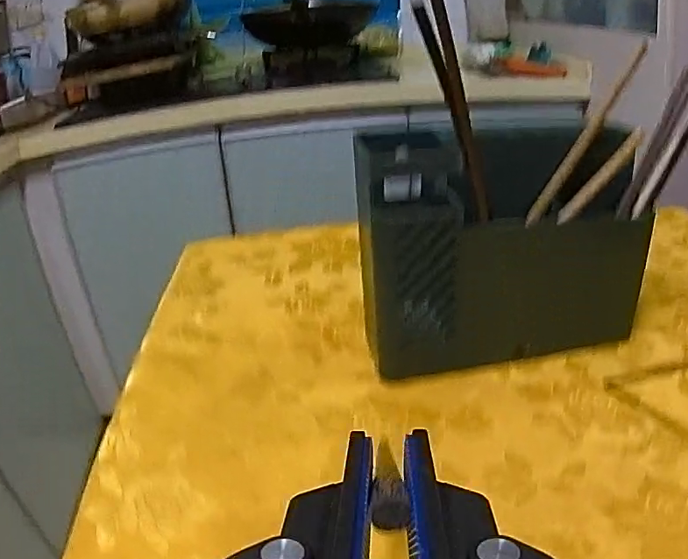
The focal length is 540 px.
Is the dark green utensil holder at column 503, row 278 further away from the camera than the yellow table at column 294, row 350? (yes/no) No
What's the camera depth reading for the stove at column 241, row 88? Roughly 42.2 inches.
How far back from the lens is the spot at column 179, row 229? It's about 42.1 inches away.
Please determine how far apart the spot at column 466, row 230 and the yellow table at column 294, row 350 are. About 6.8 inches apart.
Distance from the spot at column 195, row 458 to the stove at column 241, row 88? About 36.0 inches.
